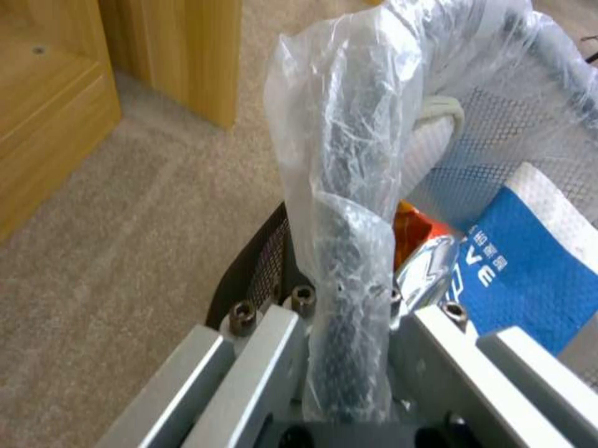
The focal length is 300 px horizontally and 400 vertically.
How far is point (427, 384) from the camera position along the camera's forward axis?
0.083 meters

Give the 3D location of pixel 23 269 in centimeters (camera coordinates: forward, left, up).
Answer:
(37.6, 34.5, -4.0)

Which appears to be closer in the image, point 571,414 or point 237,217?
point 571,414

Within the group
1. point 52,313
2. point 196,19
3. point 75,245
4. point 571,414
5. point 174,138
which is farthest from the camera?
point 174,138

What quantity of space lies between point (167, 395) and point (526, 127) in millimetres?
217

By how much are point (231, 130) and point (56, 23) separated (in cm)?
27.9

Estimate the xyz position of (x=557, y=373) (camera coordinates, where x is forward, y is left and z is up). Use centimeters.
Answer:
(6.8, -5.9, -2.5)

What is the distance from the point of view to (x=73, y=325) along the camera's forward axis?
360mm

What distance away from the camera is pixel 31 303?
0.360m

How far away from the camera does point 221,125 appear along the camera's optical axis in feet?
1.880

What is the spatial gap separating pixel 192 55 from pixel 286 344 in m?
0.523

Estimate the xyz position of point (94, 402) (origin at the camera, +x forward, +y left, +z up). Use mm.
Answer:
(329, 224, -145)

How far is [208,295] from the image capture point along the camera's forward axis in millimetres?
418

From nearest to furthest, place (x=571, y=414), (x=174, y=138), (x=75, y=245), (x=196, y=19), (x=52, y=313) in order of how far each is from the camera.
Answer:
(x=571, y=414) < (x=52, y=313) < (x=75, y=245) < (x=196, y=19) < (x=174, y=138)

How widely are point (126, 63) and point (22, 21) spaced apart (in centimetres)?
15.0

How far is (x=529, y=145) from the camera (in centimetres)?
18.6

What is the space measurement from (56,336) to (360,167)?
408 mm

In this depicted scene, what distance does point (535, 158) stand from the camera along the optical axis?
0.188 meters

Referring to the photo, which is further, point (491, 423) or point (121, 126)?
point (121, 126)

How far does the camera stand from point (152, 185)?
0.480 m

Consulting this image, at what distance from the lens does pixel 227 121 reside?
0.564 meters

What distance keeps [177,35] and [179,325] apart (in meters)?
0.355

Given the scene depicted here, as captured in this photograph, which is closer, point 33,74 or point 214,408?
point 214,408
